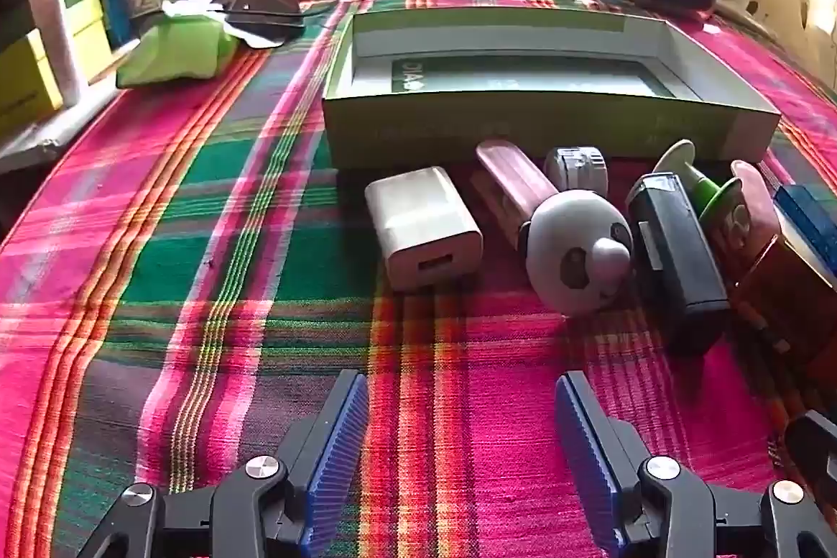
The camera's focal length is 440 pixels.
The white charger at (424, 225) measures 3.1 centimetres across.
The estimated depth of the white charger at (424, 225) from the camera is 14.4 centimetres.
